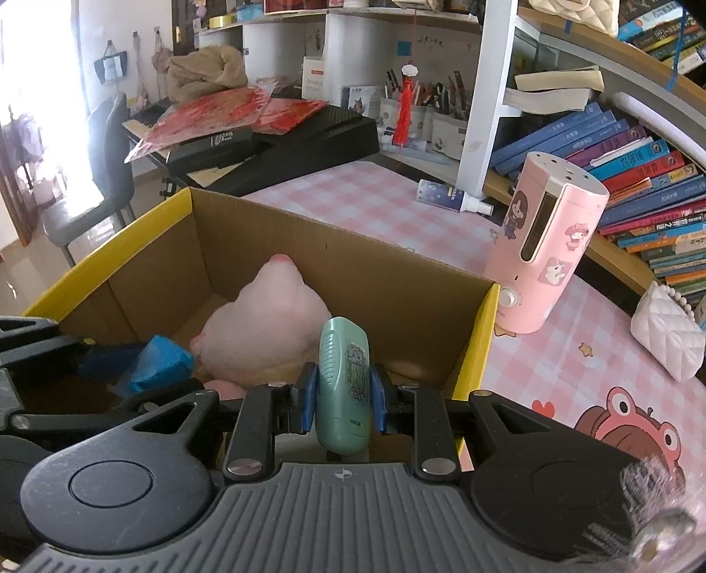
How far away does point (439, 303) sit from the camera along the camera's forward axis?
0.192m

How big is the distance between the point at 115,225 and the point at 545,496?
218.9 cm

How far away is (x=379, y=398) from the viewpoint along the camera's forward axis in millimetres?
105

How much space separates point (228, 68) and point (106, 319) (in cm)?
92.7

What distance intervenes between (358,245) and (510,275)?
0.157m

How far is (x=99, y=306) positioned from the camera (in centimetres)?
18.6

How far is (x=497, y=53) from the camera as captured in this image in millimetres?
315

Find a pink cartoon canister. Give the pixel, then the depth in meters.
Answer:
(547, 247), 0.226 meters

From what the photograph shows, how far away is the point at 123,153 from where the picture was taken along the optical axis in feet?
3.426

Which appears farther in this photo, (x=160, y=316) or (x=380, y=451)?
(x=160, y=316)

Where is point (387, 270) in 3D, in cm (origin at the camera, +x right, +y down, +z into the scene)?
(2.8, -1.3, 19.7)

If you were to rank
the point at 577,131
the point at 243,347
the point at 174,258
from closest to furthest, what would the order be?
the point at 243,347 → the point at 174,258 → the point at 577,131

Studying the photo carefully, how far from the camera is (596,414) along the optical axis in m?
0.226

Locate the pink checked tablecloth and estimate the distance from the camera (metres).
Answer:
[397, 207], 0.458 metres

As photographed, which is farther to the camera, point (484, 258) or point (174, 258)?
point (484, 258)

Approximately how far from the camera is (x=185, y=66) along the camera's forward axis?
782mm

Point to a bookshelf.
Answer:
[618, 146]

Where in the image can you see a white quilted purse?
(666,335)

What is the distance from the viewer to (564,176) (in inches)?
7.86

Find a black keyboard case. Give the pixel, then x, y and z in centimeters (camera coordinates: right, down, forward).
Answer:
(283,146), at (-9.7, -24.8, 51.4)

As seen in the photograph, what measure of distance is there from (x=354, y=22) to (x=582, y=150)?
565 mm

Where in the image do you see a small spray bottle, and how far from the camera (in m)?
[450,194], 0.448 m

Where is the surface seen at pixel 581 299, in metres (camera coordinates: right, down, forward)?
(0.308, 0.009, 0.339)
